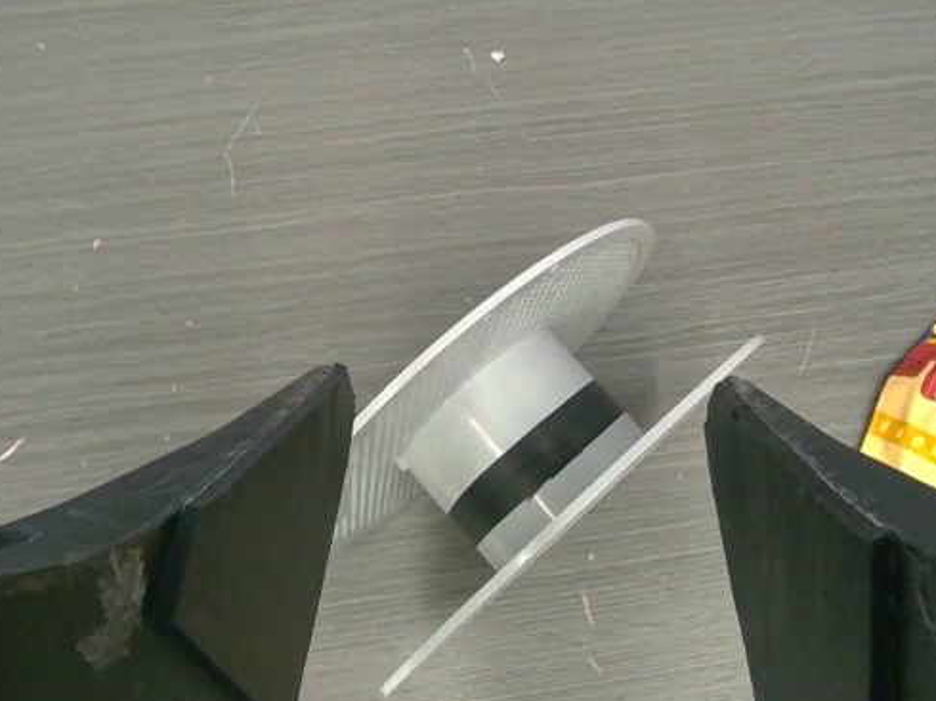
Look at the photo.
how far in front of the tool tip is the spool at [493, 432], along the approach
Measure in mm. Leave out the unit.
74
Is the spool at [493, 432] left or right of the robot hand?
left
